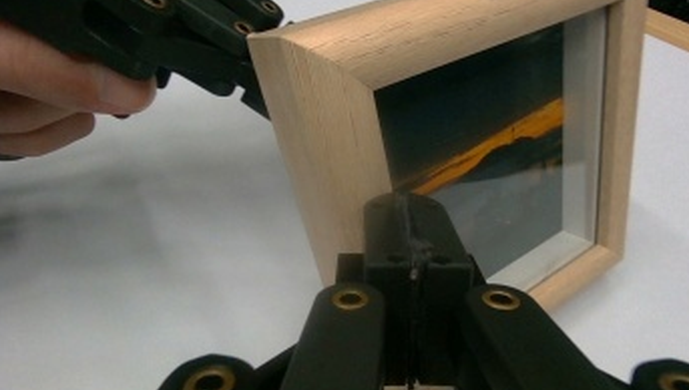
Camera distance of the spot at pixel x=561, y=220?
=> 0.17 meters.
depth of the spot at pixel x=537, y=358
=> 0.06 meters.
Which is closer to the camera if you compare the spot at pixel x=495, y=133 and the spot at pixel x=304, y=240?
=> The spot at pixel x=495, y=133.
What's the distance from my viewpoint to the spot at pixel x=515, y=294?
=> 0.07 meters.
